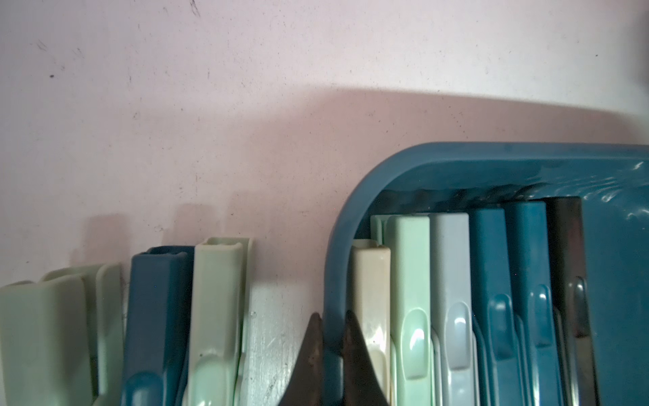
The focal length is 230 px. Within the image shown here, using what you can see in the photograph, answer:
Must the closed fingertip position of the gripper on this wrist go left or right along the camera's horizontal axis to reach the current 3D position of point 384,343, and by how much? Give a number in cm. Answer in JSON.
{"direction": "right", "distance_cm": 3.0}

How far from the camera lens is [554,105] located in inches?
7.63

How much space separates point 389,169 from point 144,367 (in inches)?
5.33

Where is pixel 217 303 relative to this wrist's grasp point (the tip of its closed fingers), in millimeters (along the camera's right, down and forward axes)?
(-51, -5, 12)

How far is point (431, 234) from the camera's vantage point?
0.416 feet

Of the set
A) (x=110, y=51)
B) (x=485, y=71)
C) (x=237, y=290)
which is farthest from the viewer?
(x=485, y=71)

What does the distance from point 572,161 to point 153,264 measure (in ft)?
0.664

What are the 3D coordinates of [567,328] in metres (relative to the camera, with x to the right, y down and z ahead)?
(0.154, 0.077, 0.144)

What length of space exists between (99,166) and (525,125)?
30.1 cm

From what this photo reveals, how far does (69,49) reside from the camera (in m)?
0.129

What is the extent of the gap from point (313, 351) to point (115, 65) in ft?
0.588

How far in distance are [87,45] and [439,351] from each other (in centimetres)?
25.8

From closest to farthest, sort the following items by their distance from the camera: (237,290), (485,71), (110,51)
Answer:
(237,290)
(110,51)
(485,71)

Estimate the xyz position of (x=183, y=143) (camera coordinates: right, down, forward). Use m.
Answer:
(-0.086, -0.032, 0.137)

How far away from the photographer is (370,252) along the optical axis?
11.6cm

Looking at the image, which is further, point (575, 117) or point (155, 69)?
point (575, 117)

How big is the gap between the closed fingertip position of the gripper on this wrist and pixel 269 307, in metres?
0.061

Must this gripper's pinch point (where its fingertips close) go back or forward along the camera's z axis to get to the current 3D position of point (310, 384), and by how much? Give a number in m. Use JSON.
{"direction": "back", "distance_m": 0.034}

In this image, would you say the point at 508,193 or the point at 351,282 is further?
the point at 508,193

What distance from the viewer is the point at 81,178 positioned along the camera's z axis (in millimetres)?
126

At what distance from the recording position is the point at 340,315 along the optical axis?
0.275 feet

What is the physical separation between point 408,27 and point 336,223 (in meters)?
0.166

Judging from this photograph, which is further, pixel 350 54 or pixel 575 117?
pixel 575 117

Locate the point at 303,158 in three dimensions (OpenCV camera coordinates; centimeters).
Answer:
(-1.4, -2.6, 15.1)

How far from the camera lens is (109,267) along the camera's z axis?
11.9 cm

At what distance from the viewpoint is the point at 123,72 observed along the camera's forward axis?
13.3 centimetres

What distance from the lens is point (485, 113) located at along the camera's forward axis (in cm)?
17.9
